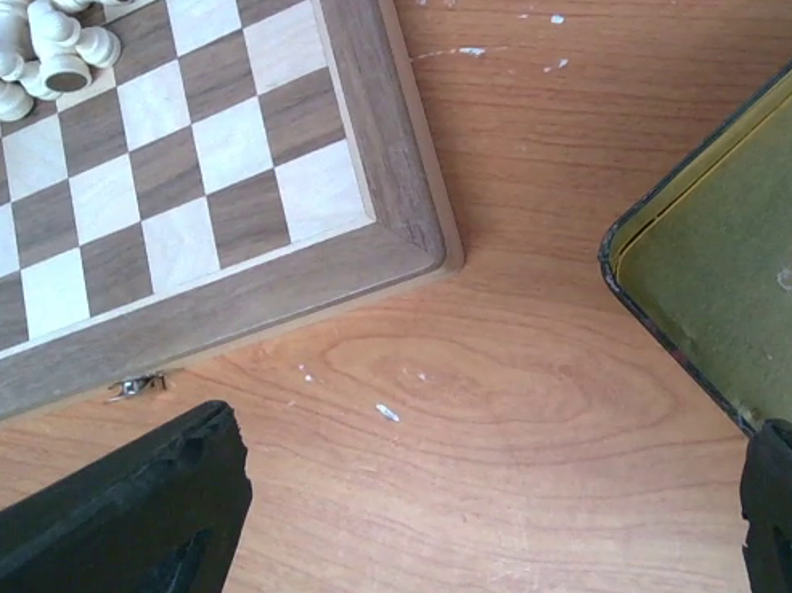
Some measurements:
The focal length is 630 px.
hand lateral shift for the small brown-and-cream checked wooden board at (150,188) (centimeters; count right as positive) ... -13.7
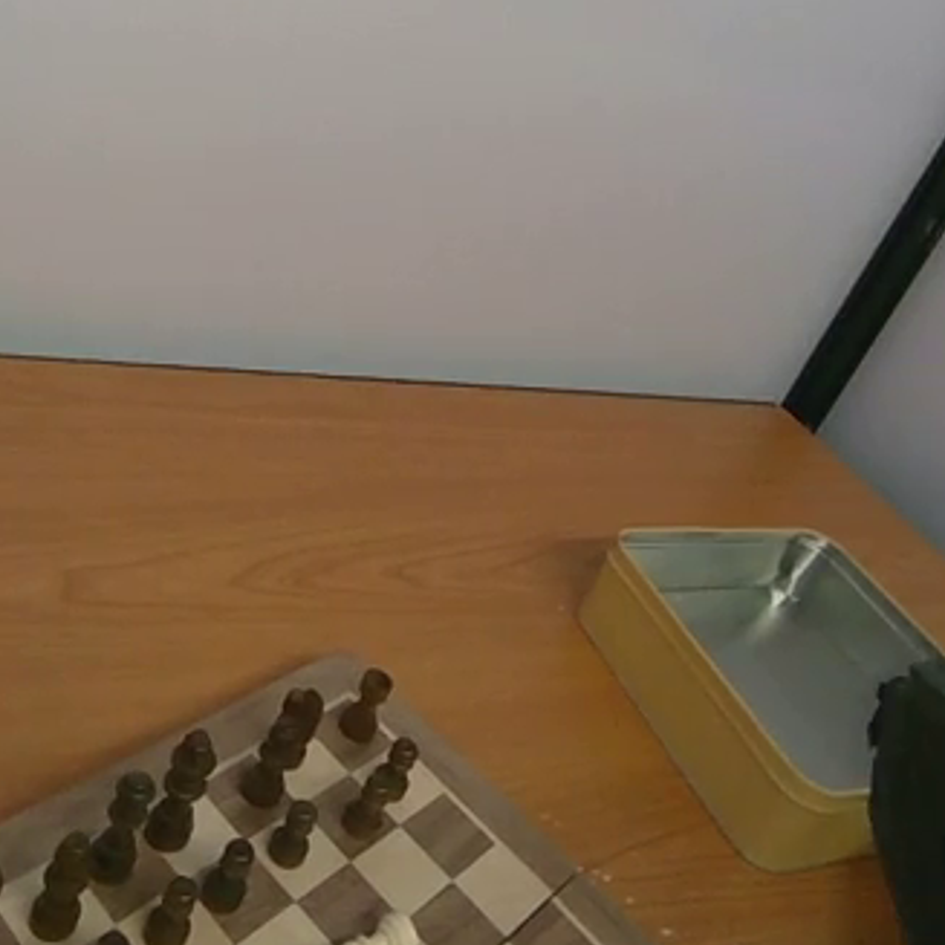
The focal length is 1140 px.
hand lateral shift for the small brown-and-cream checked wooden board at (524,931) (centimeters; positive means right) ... 7.1
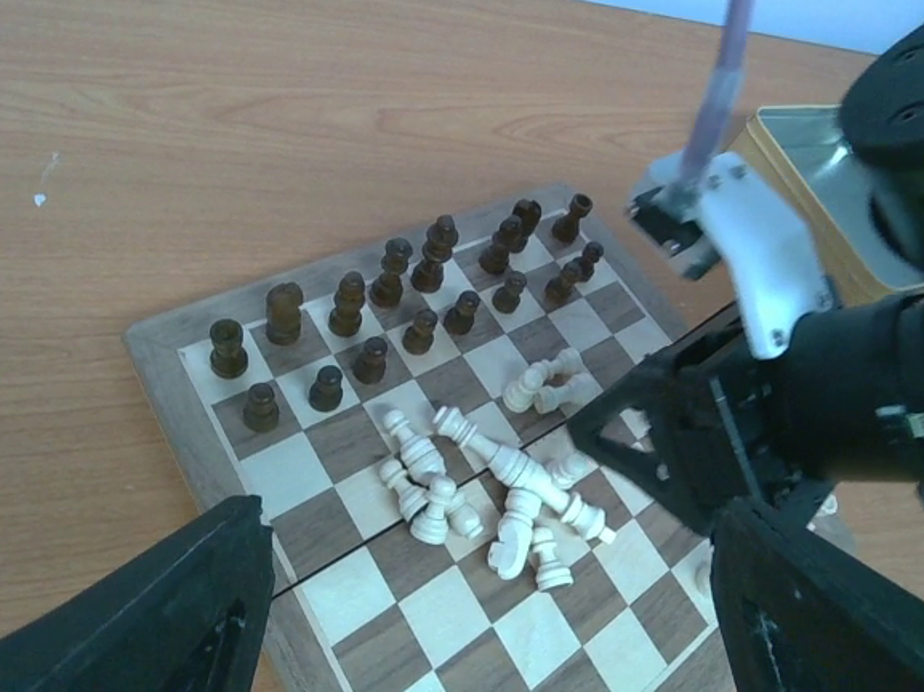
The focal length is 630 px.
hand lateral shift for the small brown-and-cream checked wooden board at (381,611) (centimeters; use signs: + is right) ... -4.6
